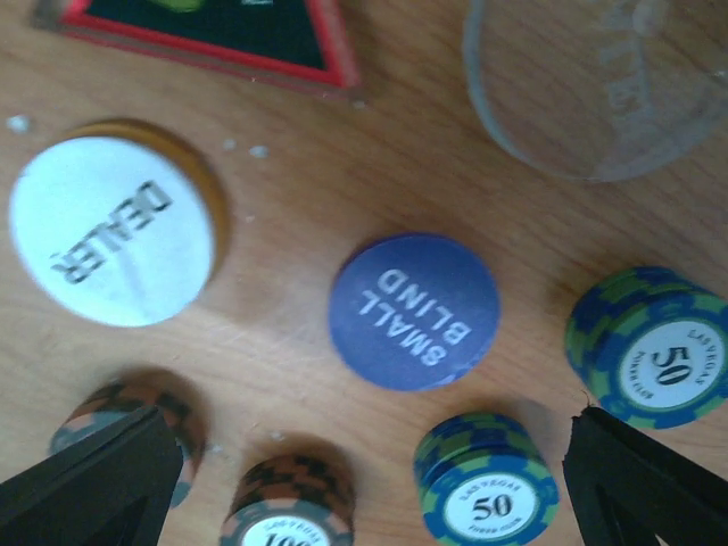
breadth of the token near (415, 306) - 4.6 centimetres
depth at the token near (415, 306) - 11.9 centimetres
